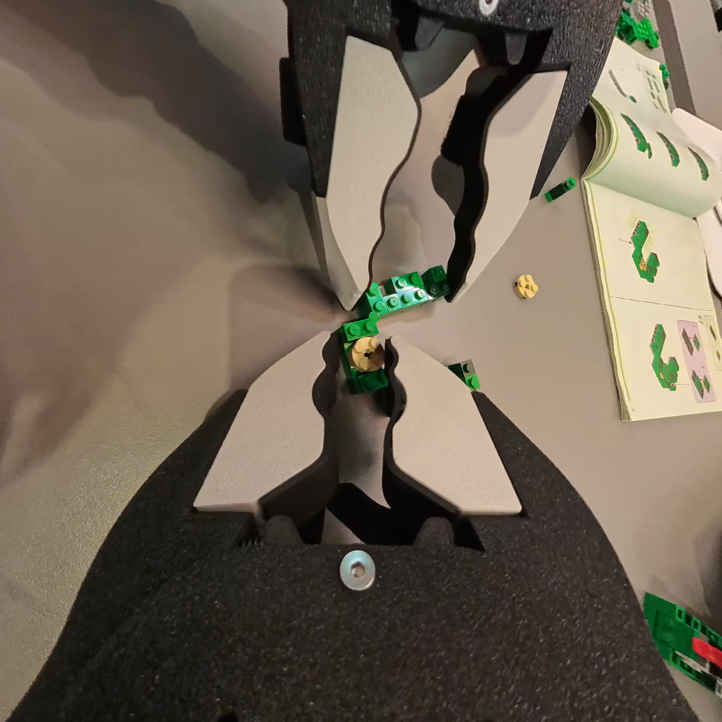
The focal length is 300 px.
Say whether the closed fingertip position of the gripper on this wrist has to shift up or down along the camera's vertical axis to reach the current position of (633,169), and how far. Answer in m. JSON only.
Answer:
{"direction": "up", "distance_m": 0.149}

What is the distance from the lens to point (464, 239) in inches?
5.41

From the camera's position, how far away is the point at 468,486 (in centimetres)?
6.7

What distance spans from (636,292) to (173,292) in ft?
1.10

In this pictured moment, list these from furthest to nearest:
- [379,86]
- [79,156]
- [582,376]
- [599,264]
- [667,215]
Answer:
[667,215], [599,264], [582,376], [79,156], [379,86]

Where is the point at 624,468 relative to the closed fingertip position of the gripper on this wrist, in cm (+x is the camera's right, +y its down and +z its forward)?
(18.8, 8.7, 7.3)

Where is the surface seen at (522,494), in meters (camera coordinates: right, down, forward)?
(0.035, 0.029, 0.065)

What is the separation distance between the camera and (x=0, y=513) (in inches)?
3.81

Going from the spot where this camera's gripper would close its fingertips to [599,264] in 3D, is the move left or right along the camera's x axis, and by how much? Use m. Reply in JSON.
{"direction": "right", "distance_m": 0.189}

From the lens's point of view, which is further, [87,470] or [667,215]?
[667,215]

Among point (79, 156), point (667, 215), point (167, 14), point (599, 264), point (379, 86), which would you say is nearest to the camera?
point (379, 86)

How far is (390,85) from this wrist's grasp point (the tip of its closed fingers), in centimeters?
9.0

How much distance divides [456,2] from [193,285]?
125mm

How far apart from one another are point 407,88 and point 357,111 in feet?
0.05

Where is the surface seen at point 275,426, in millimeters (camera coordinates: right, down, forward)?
(-23, 18, 81)

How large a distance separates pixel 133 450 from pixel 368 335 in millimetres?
102

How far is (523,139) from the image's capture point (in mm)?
110

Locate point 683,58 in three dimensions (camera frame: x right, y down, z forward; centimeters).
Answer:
(40.4, -37.9, 38.0)

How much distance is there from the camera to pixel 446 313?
0.18m

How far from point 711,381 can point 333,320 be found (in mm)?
359

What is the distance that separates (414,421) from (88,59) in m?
0.20

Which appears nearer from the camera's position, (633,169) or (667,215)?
(633,169)

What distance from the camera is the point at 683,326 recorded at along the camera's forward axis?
0.28 m

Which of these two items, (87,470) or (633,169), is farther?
(633,169)

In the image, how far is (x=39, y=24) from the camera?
0.12 m

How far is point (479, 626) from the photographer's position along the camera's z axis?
43mm

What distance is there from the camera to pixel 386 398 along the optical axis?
5.99 inches
